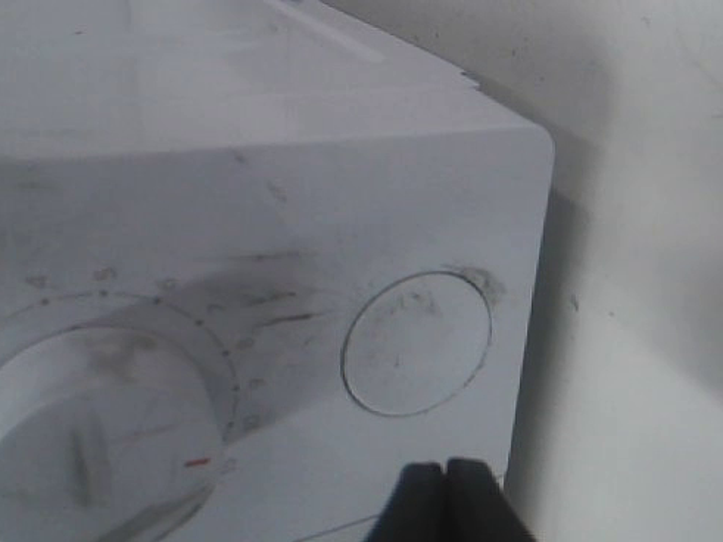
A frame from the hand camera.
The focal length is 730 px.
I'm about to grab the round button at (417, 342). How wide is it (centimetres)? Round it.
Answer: Somewhere near 3 cm.
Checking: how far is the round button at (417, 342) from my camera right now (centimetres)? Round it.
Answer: The round button at (417, 342) sits about 16 cm away.
